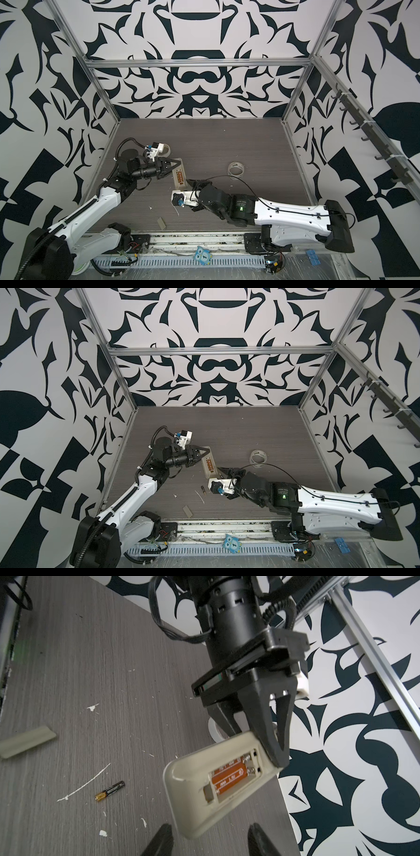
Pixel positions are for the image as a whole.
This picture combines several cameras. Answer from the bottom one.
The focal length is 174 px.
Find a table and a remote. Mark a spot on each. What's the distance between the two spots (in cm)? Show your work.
Table: at (68, 683), depth ≈ 29.5 cm
Remote: at (217, 785), depth ≈ 12.3 cm
Gap across the image ≈ 27.0 cm
Depth gap = 29.5 − 12.3 = 17.2 cm
Distance = √(gap across the image² + depth gap²) = √(27.0² + 17.2²) = 32.0 cm
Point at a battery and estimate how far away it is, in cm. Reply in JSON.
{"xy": [110, 790], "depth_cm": 27.1}
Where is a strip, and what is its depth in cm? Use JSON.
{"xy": [23, 742], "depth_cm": 23.2}
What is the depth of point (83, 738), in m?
0.28
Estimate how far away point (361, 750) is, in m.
0.54
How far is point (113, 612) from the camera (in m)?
0.41
